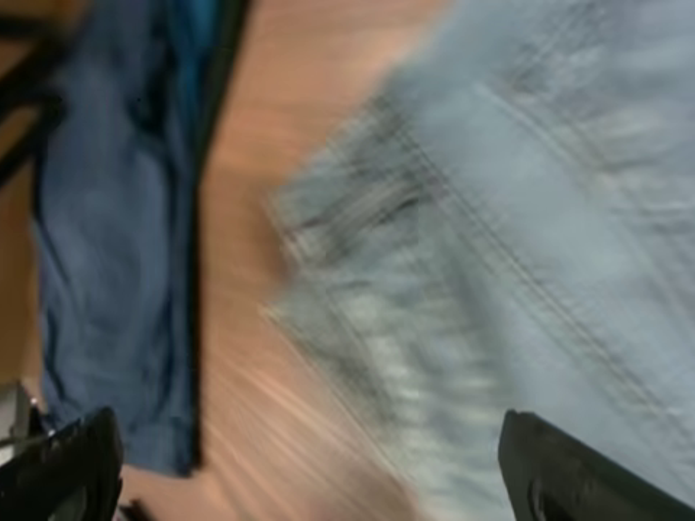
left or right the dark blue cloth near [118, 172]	left
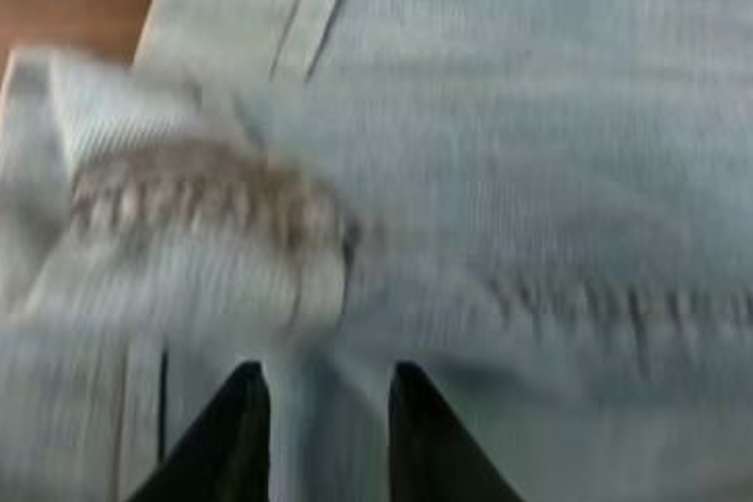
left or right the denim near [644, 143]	right
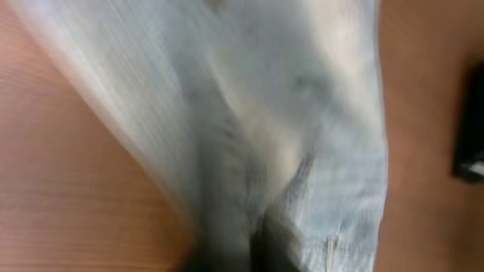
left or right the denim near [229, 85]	left
